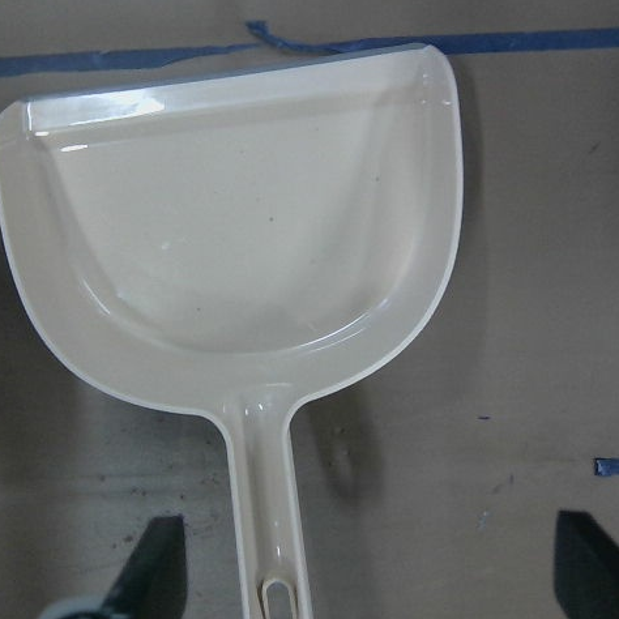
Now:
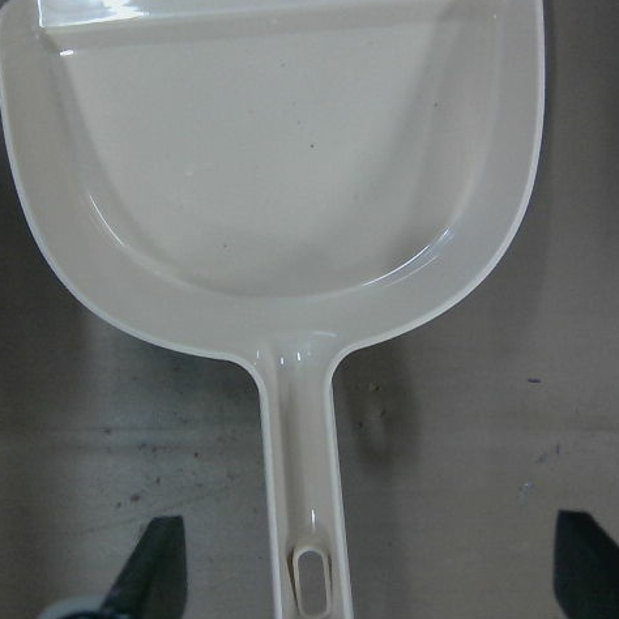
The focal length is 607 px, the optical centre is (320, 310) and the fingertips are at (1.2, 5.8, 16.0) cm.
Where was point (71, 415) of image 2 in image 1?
[68, 465]
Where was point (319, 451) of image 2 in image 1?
[281, 492]
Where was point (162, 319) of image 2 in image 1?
[141, 379]
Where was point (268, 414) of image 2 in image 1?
[234, 460]
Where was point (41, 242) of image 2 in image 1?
[32, 314]
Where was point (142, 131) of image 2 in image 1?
[122, 213]
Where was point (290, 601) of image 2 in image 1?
out of view
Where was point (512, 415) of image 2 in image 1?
[467, 450]
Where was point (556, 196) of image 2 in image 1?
[492, 252]
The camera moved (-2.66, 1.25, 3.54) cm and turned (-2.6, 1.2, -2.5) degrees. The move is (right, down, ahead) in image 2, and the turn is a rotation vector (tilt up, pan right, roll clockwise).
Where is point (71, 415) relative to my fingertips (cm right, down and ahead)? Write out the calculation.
Match in image 1: (68, 465)
Lens distortion: small
Without the rotation = (68, 465) rotated by (2.6, -1.2, 2.5) degrees = (50, 426)
Shift in x = 50 − 71 = -21 px
Pixels from centre = 50 − 320 = -270 px
Depth = (focal length × move right − pixels from centre × move ahead) / shift = (607 × (-2.66) − (-270) × 3.54) / (-21) = (-1614.62 − (-955.8)) / (-21) = -658.82 / (-21) = 31.4 cm
Right of the camera = (x − centre x) × depth / focal length = (71 − 320) × 31.4 / 607 = -12.9 cm
Down from the camera = (y − centre y) × depth / focal length = (415 − 310) × 31.4 / 607 = 5.4 cm
Offset = (right, down, depth) − fingertips = (-12.9, 5.4, 31.4) − (1.2, 5.8, 16.0) = (-14.1, -0.4, 15.4) cm
Would closing now pinch that exact spot? no
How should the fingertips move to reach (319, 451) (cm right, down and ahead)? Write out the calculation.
Match in image 1: (281, 492)
Lens distortion: small
Without the rotation = (281, 492) rotated by (2.6, -1.2, 2.5) degrees = (262, 461)
Shift in x = 262 − 319 = -57 px
Pixels from centre = 262 − 320 = -58 px
Depth = (focal length × move right − pixels from centre × move ahead) / shift = (607 × (-2.66) − (-58) × 3.54) / (-57) = (-1614.62 − (-205.32)) / (-57) = -1409.3 / (-57) = 24.7 cm
Right of the camera = (x − centre x) × depth / focal length = (319 − 320) × 24.7 / 607 = 0.0 cm
Down from the camera = (y − centre y) × depth / focal length = (451 − 310) × 24.7 / 607 = 5.7 cm
Offset = (right, down, depth) − fingertips = (0.0, 5.7, 24.7) − (1.2, 5.8, 16.0) = (-1.2, -0.1, 8.7) cm
Would closing now pinch that exact spot? no
